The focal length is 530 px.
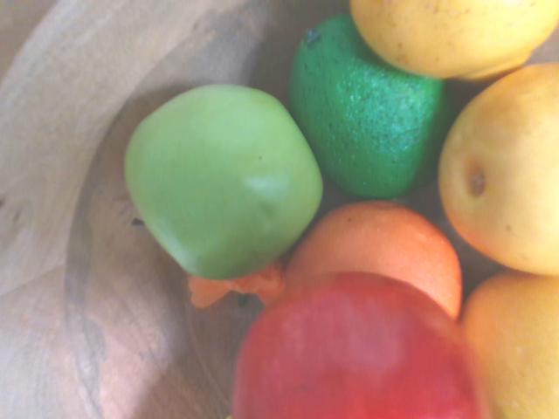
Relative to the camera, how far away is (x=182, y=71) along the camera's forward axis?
0.764 feet

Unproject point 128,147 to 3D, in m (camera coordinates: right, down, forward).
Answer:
(-0.059, -0.022, 0.206)

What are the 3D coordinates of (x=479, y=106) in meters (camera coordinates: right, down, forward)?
(0.069, -0.035, 0.187)

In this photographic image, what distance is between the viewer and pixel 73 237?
0.228 m

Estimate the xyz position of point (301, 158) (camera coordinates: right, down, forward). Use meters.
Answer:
(0.008, -0.018, 0.201)

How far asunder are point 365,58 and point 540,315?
0.358ft

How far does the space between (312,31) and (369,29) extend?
3.4 centimetres

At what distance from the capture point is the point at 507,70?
18.8cm

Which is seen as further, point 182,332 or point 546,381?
point 182,332

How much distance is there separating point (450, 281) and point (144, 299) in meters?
0.136

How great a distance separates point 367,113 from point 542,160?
6.1cm

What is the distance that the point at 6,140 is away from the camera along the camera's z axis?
0.661ft

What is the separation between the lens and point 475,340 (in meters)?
0.197

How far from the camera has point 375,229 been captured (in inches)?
7.98

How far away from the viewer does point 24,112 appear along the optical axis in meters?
0.202

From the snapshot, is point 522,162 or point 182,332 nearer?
point 522,162

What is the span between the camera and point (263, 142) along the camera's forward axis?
19.3cm

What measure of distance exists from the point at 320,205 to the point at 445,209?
58 millimetres

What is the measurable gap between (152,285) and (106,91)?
0.297 feet

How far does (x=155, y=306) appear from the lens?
24.9cm
